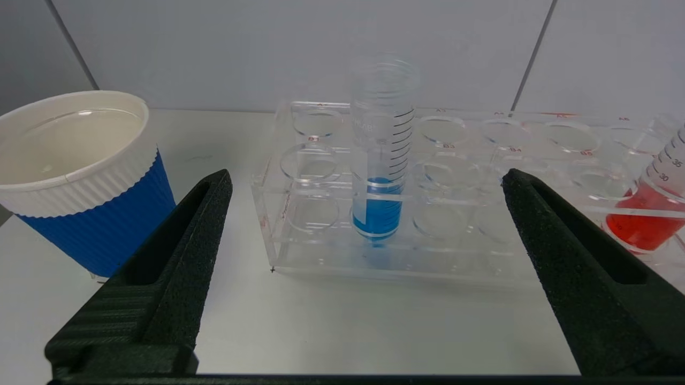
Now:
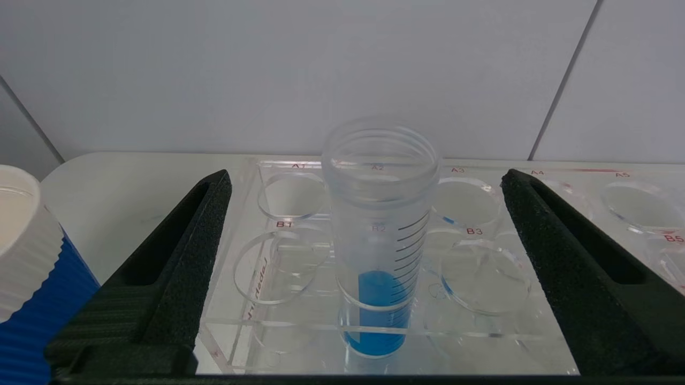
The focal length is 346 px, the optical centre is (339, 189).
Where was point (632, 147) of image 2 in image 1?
[571, 94]
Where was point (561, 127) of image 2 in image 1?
[518, 76]
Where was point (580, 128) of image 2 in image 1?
[532, 77]
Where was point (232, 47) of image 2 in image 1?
[267, 3]
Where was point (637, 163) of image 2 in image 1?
[575, 108]
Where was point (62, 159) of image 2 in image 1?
hidden
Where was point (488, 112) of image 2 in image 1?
[463, 62]
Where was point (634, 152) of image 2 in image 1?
[573, 98]
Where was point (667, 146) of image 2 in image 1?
[595, 93]
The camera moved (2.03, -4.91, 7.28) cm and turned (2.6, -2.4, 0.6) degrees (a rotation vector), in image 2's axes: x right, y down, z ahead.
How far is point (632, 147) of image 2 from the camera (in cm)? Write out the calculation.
Match in image 1: (571, 94)
Lens distortion: small
Without the rotation = (571, 94) rotated by (-2.6, 2.4, -0.6) degrees = (589, 106)
Shift in x = 589 - 632 = -43 px
Pixels from centre = 589 - 339 = 250 px
Depth = (focal length * move right - pixels from centre * move ahead) / shift = (346 * 2.03 - 250 * 7.28) / (-43) = (702.38 - 1820) / (-43) = -1117.62 / (-43) = 26.0 cm
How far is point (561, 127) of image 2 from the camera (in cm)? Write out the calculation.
Match in image 1: (518, 76)
Lens distortion: small
Without the rotation = (518, 76) rotated by (-2.6, 2.4, -0.6) degrees = (533, 89)
Shift in y = 89 - 127 = -38 px
Pixels from centre = 89 - 189 = -100 px
Depth = (focal length * move down - pixels from centre * move ahead) / shift = (346 * (-4.91) - (-100) * 7.28) / (-38) = (-1698.86 - (-728)) / (-38) = -970.86 / (-38) = 25.5 cm
